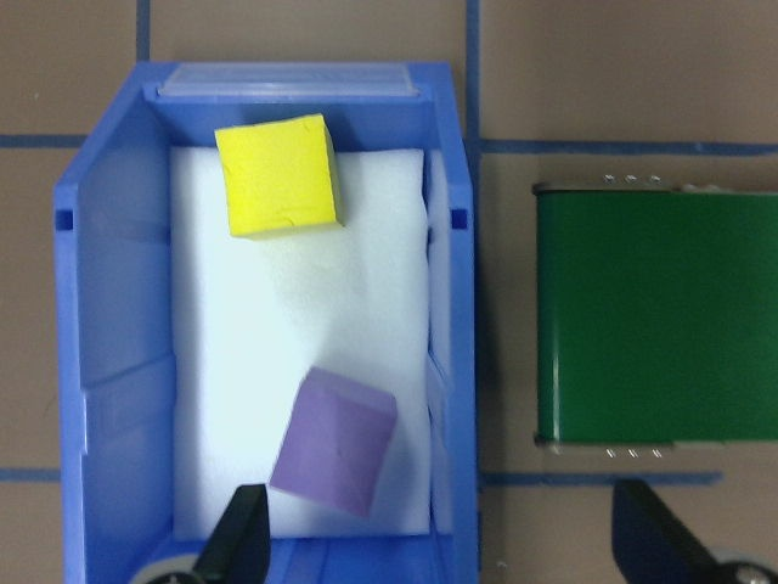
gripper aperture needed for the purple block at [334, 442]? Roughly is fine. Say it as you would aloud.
Fifty-nine millimetres.
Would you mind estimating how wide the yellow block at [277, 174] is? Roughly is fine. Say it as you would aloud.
Sixty-three millimetres.
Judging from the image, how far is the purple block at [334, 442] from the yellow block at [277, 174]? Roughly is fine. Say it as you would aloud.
One hundred fifty-seven millimetres.
